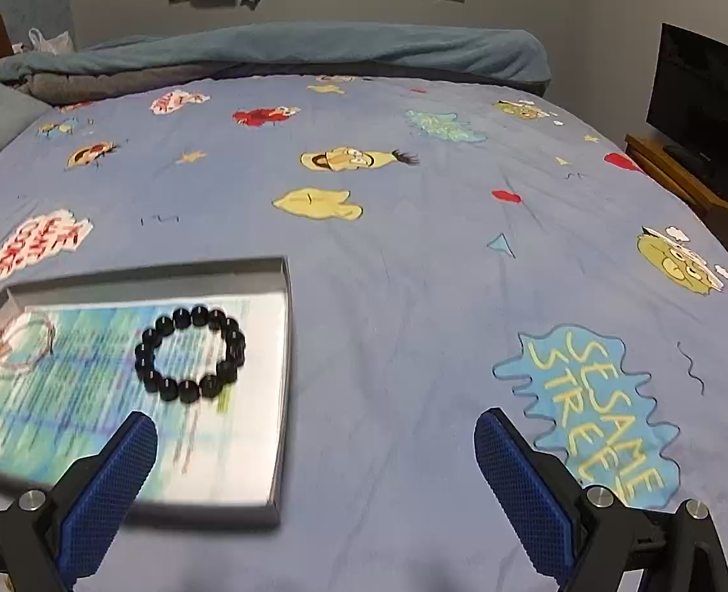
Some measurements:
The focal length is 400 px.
Judging by depth only, is the point at <491, 6> nearer to the viewer than the point at <64, 355>? True or false? -> false
Judging by depth only, is the point at <425, 328> nearer to the viewer than the point at <230, 59>? True or false? -> true
How much is the distance from the point at <425, 328> to the point at <545, 305>, in cm? Leave out the unit. -> 11.3
